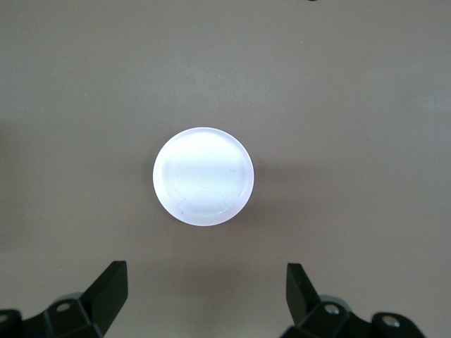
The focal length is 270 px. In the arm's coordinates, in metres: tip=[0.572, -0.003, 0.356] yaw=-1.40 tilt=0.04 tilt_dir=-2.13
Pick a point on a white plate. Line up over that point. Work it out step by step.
White plate: at (202, 168)
Going straight down, the gripper lands at: (214, 175)
Gap right in the picture ≈ -0.021 m
Gap up in the picture ≈ 0.014 m
Picture right, in the arm's axes = (cos(yaw), sin(yaw)) = (cos(-1.40), sin(-1.40)) = (0.170, -0.985)
Picture up, in the arm's axes = (-sin(yaw), cos(yaw)) = (0.985, 0.170)
Move = gap right × picture right + gap up × picture up = -0.021 × (0.170, -0.985) + 0.014 × (0.985, 0.170) = (0.010, 0.023) m
Target = tip + move = (0.572, -0.003) + (0.010, 0.023) = (0.582, 0.020) m
Distance to move = √(0.010² + 0.023²) = 0.025 m
Lined up already (within 0.02 m)? 0.025 ≥ 0.02, so no
